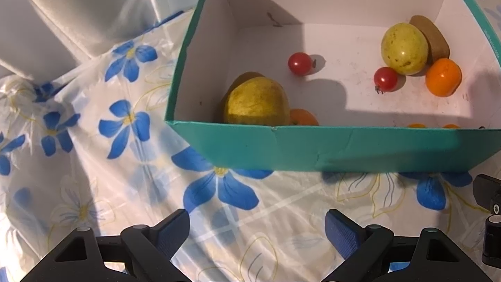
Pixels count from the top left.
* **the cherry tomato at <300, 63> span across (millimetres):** 27
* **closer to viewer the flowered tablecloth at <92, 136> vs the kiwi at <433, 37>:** kiwi
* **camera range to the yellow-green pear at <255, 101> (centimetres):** 19.7
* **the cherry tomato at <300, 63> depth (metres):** 0.272
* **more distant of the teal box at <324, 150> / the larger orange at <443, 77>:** larger orange
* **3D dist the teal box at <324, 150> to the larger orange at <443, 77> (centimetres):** 17.3
